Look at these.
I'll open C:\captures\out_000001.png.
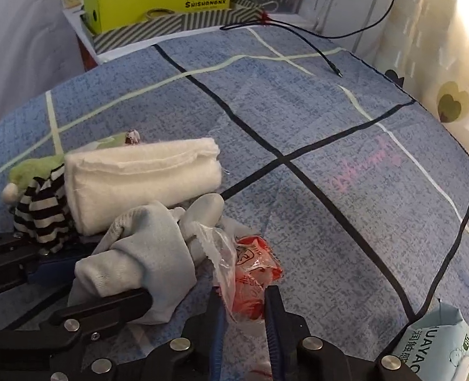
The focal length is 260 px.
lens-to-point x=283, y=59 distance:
32.1 centimetres
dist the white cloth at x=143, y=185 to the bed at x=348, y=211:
14.8 centimetres
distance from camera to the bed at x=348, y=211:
18.7 centimetres
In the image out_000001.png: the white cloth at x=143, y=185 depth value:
13.7 centimetres
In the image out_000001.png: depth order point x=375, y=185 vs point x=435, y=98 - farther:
Point x=435, y=98
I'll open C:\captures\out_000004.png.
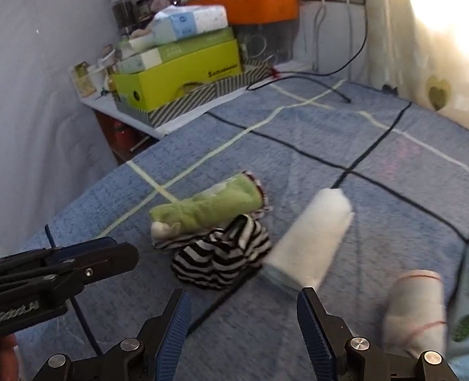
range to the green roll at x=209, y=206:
22.3 centimetres
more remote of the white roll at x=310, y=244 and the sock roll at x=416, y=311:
The white roll
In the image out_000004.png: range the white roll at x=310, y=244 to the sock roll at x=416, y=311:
10.0 centimetres
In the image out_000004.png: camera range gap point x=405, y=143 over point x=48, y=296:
22.7 centimetres
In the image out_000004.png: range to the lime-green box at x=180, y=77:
50.0 centimetres
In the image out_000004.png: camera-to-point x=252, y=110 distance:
42.3 centimetres
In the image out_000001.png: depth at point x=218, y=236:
12.9 centimetres
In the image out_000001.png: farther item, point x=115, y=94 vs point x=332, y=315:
Point x=115, y=94
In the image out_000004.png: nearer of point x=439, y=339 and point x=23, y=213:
Point x=439, y=339
